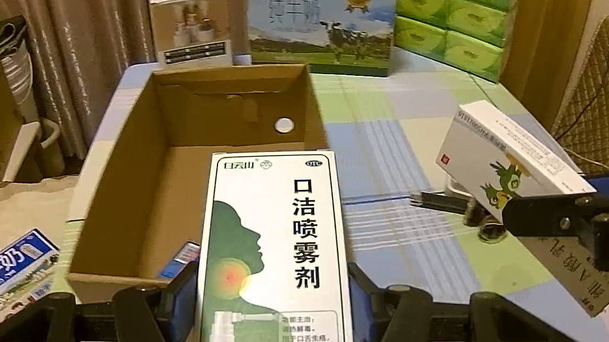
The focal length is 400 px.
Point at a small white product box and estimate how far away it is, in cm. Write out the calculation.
Location: (274, 286)
Edge pixels: (199, 267), (346, 267)
Size in the image = 346 - 199 = 147 px
Physical size ≈ 5.3 cm
Distance from the camera = focal length · physical size / size in the image = 400 · 5.3 / 147 = 14.4 cm
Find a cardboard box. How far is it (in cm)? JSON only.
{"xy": [189, 12], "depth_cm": 61.7}
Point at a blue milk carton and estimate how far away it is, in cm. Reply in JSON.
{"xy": [324, 15], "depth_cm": 68.5}
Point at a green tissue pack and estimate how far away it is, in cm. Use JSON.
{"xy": [418, 3], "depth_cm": 76.2}
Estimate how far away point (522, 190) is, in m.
0.17
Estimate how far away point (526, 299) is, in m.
0.37
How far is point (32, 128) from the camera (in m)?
1.29
